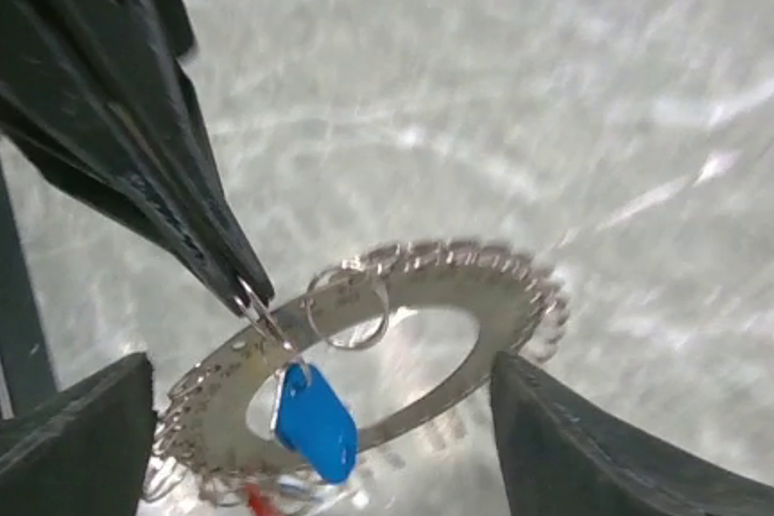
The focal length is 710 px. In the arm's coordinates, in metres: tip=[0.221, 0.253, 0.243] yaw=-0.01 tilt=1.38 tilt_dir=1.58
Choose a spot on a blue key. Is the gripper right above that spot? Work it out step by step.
Blue key: at (318, 429)
Spot straight below the gripper: (352, 452)
Offset right in the picture ≈ -0.009 m
Offset up in the picture ≈ 0.004 m
Picture right, in the arm's axes = (cos(yaw), sin(yaw)) = (cos(-0.01), sin(-0.01)) = (1.000, -0.010)
Picture up, in the arm's axes = (-sin(yaw), cos(yaw)) = (0.010, 1.000)
Move = offset right × picture right + offset up × picture up = -0.009 × (1.000, -0.010) + 0.004 × (0.010, 1.000) = (-0.009, 0.004) m
New position = tip + move = (0.221, 0.253) + (-0.009, 0.004) = (0.212, 0.257) m
Distance to move = √((-0.009)² + 0.004²) = 0.010 m
Lined up (within 0.02 m)? 0.010 < 0.02, so yes
